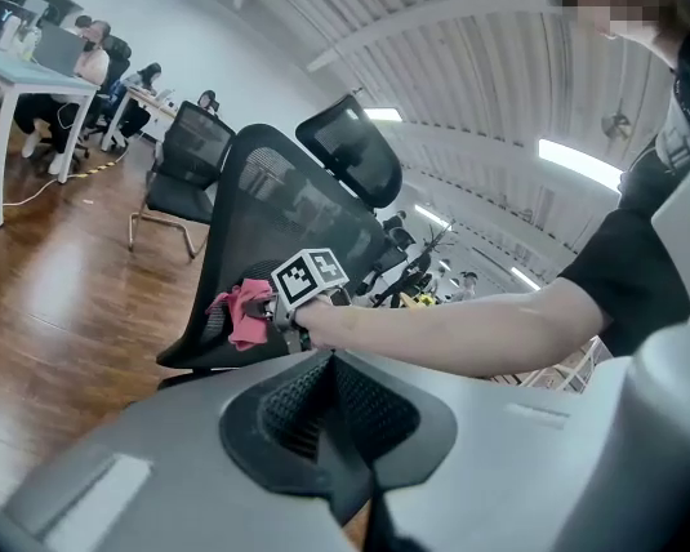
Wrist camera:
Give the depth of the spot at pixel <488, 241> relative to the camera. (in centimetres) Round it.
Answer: Around 394 cm.
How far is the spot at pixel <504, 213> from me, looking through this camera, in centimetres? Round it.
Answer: It's 280 cm away.
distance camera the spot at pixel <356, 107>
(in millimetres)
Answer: Depth: 335 mm.
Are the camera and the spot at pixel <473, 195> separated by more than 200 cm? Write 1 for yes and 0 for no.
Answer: 1
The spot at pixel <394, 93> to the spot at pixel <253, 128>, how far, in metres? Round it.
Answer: That's roughly 3.41 m.
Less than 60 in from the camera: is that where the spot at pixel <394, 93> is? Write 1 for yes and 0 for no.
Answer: 0
